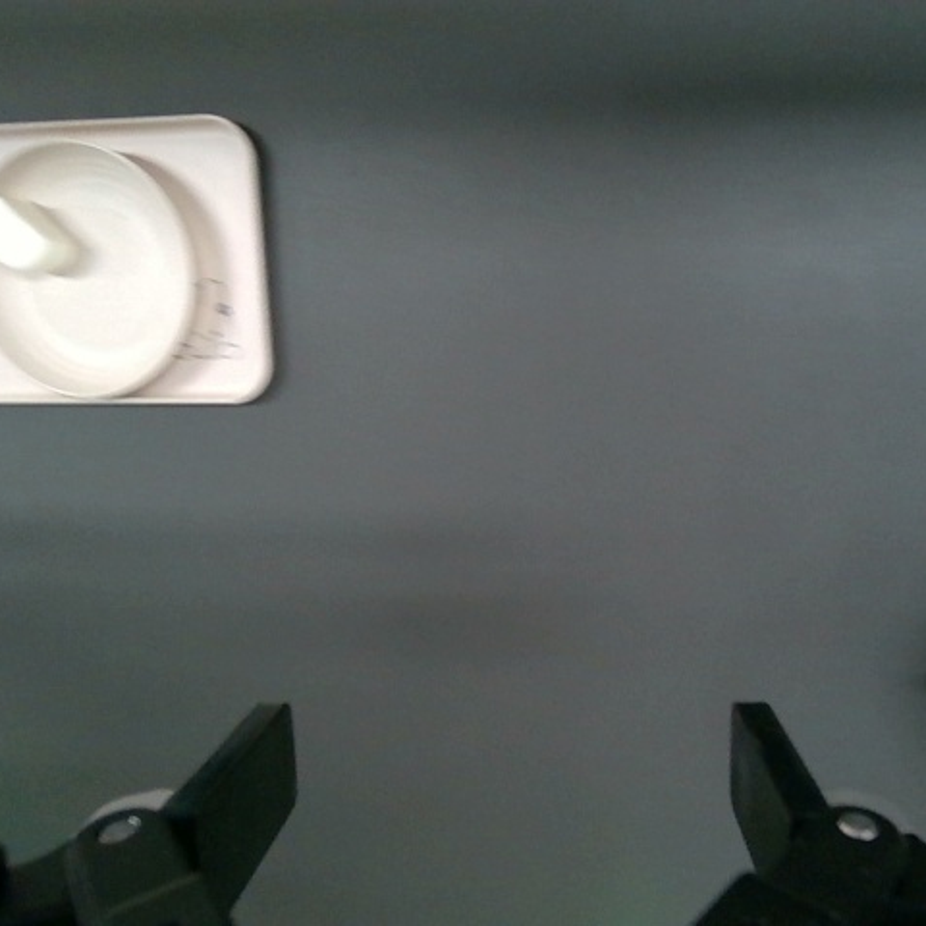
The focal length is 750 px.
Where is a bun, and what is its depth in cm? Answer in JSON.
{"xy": [14, 230], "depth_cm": 57.5}
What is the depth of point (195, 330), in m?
0.602
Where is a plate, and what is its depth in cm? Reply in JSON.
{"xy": [120, 307], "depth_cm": 60.7}
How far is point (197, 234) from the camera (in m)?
0.588
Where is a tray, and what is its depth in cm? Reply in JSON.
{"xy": [244, 365], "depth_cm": 59.9}
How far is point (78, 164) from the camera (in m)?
0.591
